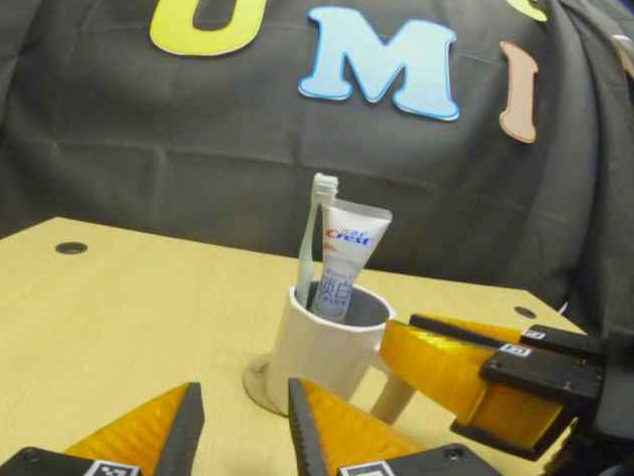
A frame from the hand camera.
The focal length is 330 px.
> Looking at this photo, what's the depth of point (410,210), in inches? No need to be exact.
31 inches from the camera.
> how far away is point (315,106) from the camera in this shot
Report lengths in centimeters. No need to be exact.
About 75 centimeters.
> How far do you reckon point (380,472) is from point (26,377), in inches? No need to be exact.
Approximately 12 inches.
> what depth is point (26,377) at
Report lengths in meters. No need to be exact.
I'd estimate 0.18 meters.
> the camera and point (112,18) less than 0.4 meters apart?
No
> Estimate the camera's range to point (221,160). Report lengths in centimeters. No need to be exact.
Depth: 75 centimeters.
